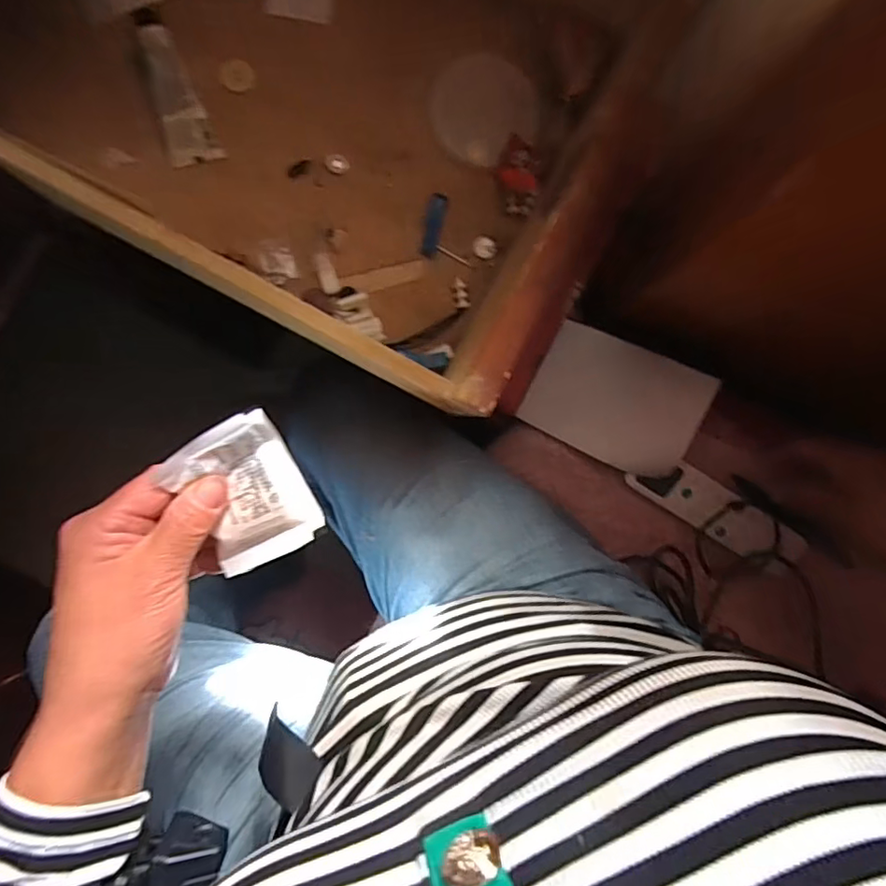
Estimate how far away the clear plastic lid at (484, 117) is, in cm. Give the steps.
Edge pixels: (484, 52), (484, 168)
True span ≈ 9.3 cm
Span in pixels = 168 − 52 = 116 px
Focal length ≈ 560 px
Distance from the camera = focal length × true span ÷ span in pixels = 560 × 9.3 ÷ 116 = 44.9 cm
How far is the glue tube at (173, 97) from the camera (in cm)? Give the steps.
Edge pixels: (135, 12), (201, 163)
True span ≈ 12.0 cm
Span in pixels = √((201 − 135)² + (163 − 12)²) = 165 px
Distance from the camera = focal length × true span ÷ span in pixels = 560 × 12.0 ÷ 165 = 40.7 cm
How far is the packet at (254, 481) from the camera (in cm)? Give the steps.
Edge pixels: (201, 433), (283, 556)
True span ≈ 7.4 cm
Span in pixels = √((283 − 201)² + (556 − 433)²) = 148 px
Distance from the camera = focal length × true span ÷ span in pixels = 560 × 7.4 ÷ 148 = 28.0 cm
